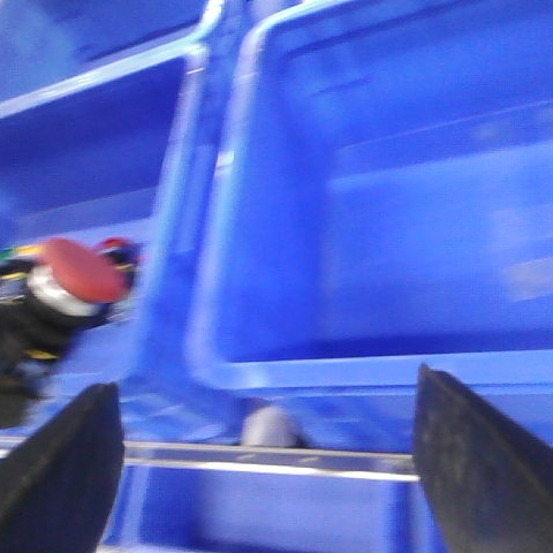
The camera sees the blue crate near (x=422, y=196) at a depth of 51.2 cm.
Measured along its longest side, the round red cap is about 3.6 cm.
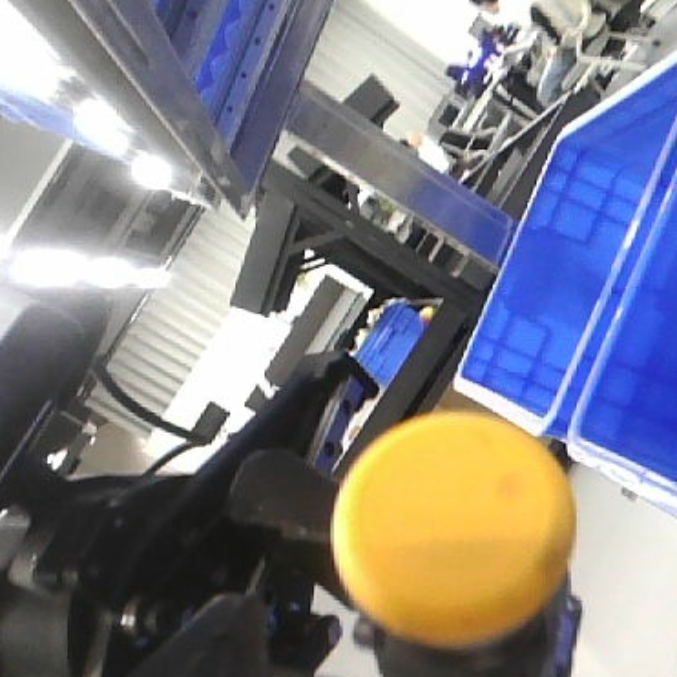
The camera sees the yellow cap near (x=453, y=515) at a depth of 13.9 cm.
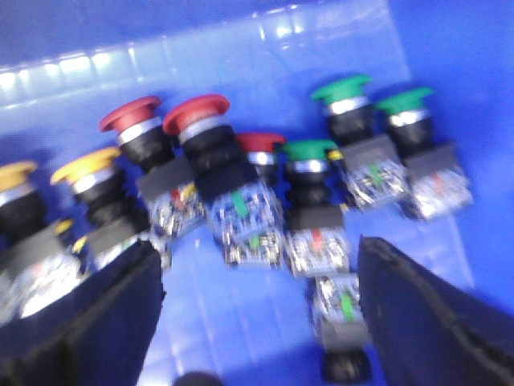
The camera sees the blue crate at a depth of 24.2 cm.
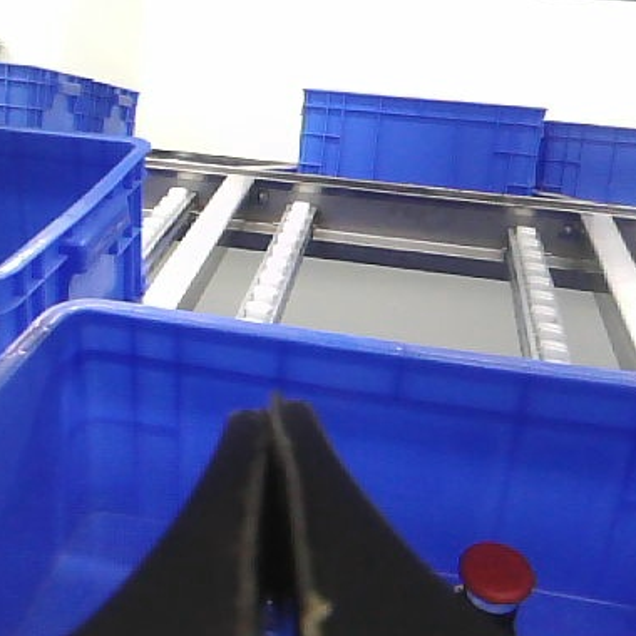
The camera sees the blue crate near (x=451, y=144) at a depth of 148.2 cm.
